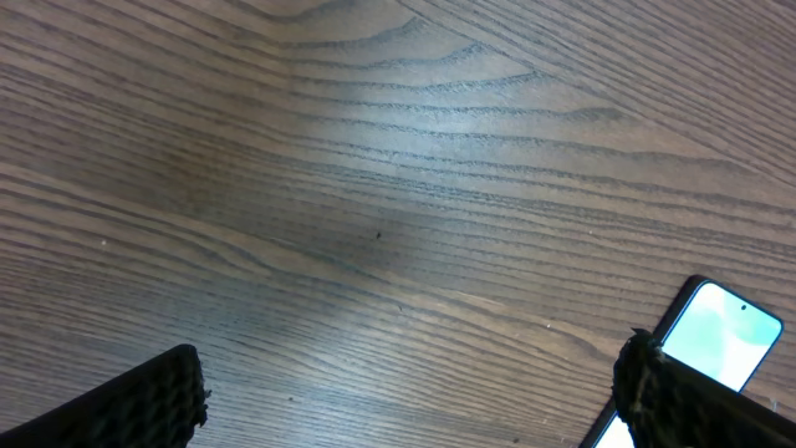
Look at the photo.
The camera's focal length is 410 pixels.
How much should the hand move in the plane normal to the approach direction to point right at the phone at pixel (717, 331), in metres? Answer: 0.194m to the right / 0.093m down.
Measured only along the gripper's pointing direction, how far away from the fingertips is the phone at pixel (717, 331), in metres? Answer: 0.120m.
